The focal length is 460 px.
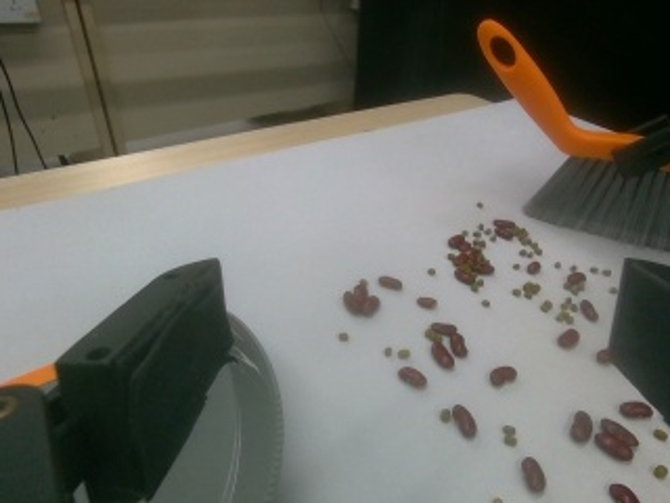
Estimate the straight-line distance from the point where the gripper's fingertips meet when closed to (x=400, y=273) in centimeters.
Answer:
18.4

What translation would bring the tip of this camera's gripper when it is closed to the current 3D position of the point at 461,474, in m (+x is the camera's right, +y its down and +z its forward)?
(0.034, 0.086, 0.074)

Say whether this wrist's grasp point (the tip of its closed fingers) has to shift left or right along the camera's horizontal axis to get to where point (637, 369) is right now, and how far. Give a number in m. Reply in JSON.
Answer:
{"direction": "right", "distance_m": 0.039}

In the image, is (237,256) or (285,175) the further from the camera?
(285,175)

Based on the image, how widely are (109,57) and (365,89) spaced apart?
0.801 m

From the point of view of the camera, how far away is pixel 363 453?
0.194m

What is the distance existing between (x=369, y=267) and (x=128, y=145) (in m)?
1.358

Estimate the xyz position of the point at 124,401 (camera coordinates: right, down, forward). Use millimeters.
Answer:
(-28, 20, 63)

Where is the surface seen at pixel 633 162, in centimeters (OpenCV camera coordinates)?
(20.8, -6.2, 29.9)

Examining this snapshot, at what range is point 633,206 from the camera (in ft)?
1.192

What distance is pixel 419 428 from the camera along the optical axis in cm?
20.4

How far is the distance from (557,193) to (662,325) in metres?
0.338

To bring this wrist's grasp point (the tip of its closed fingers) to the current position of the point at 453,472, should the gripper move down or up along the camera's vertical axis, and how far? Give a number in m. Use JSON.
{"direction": "down", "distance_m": 0.086}

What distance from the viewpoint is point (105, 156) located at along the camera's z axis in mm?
1397

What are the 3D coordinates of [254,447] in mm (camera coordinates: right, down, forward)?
(-32, 80, 188)

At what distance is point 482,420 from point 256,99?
5.055ft

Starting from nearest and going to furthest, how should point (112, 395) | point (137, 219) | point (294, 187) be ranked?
1. point (112, 395)
2. point (137, 219)
3. point (294, 187)

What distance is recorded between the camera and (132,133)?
1435 mm

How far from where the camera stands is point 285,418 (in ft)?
0.681

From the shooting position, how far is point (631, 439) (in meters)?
0.197

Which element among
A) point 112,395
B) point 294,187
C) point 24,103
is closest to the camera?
point 112,395

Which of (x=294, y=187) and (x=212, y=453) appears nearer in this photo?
(x=212, y=453)

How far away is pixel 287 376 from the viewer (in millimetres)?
226

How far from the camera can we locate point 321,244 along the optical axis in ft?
1.041

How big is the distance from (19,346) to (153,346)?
8.36 inches

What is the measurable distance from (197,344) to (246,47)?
5.157ft

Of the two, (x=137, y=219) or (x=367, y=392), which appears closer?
(x=367, y=392)
